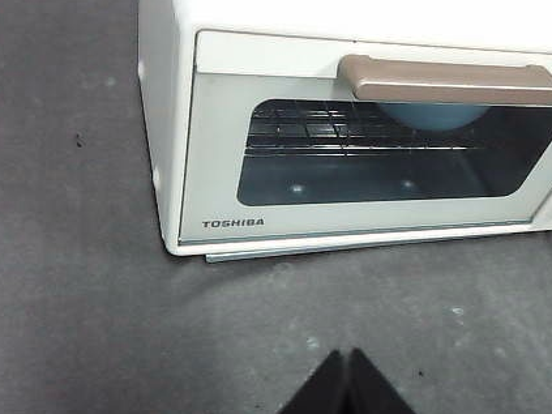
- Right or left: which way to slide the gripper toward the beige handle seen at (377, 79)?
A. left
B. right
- B.
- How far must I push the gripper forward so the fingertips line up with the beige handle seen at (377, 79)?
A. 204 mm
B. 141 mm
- A.
